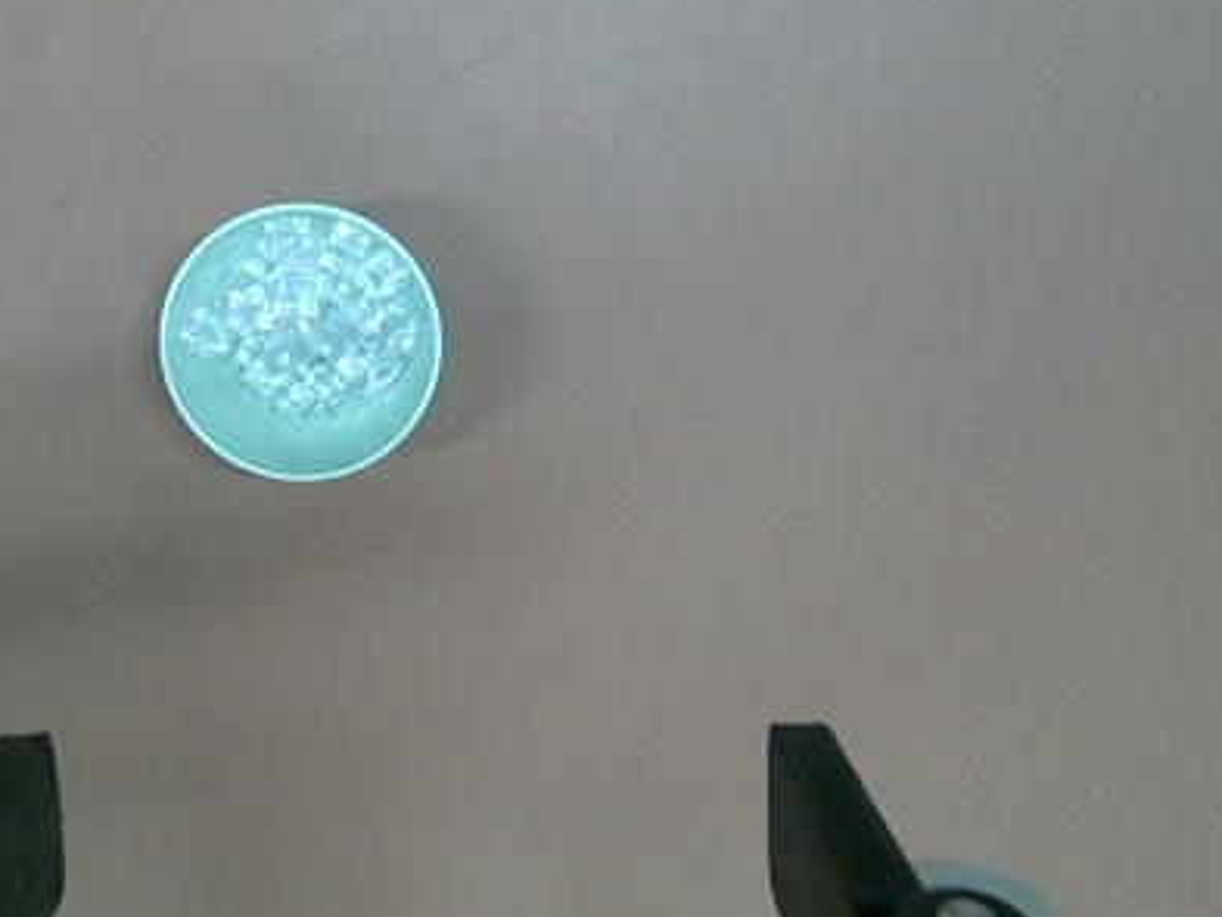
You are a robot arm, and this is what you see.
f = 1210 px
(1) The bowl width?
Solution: roughly 5.3 inches
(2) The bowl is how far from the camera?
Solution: roughly 23.7 inches
